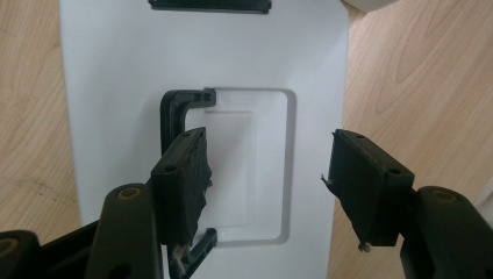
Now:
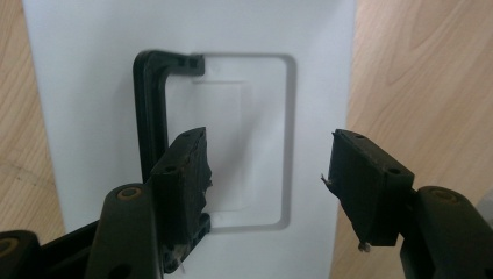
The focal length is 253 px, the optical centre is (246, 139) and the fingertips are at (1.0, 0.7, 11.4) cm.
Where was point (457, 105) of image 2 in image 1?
[441, 129]
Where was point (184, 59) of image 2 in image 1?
[200, 95]
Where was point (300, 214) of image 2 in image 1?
[298, 228]
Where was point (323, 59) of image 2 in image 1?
[319, 91]
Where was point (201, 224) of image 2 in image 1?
[209, 239]
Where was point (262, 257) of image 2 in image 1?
[263, 269]
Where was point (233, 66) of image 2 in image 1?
[240, 98]
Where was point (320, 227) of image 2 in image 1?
[316, 240]
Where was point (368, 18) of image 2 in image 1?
[358, 55]
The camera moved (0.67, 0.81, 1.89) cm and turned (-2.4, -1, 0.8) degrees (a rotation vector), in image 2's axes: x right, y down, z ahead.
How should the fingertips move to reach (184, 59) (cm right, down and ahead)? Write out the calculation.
In image 1: (200, 95)
Lens distortion: small
With the camera's turn undone = (200, 95) rotated by (2.4, 1, -0.8) degrees = (204, 85)
Shift in y = 85 - 59 = 26 px
Pixels from centre = 85 - 139 = -54 px
Depth = (focal length * move down - pixels from centre * move ahead) / shift = (253 * 0.81 - (-54) * 1.89) / 26 = (204.93 - (-102.06)) / 26 = 306.99 / 26 = 11.8 cm
Right of the camera = (x - centre x) * depth / focal length = (184 - 246) * 11.8 / 253 = -2.9 cm
Down from the camera = (y - centre y) * depth / focal length = (59 - 139) * 11.8 / 253 = -3.7 cm
Offset = (right, down, depth) - fingertips = (-2.9, -3.7, 11.8) - (1.0, 0.7, 11.4) = (-3.9, -4.4, 0.4) cm
Would closing now pinch that exact spot? no
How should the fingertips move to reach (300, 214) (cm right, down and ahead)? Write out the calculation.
In image 1: (298, 228)
Lens distortion: small
With the camera's turn undone = (298, 228) rotated by (2.4, 1, -0.8) degrees = (303, 216)
Shift in x = 303 - 300 = 3 px, too small to triangulate
Estimated depth: about 17.0 cm
Right of the camera = (x - centre x) * depth / focal length = (300 - 246) * 17.0 / 253 = 3.6 cm
Down from the camera = (y - centre y) * depth / focal length = (214 - 139) * 17.0 / 253 = 5.0 cm
Offset = (right, down, depth) - fingertips = (3.6, 5.0, 17.0) - (1.0, 0.7, 11.4) = (2.6, 4.3, 5.6) cm
Would closing now pinch that exact spot? no
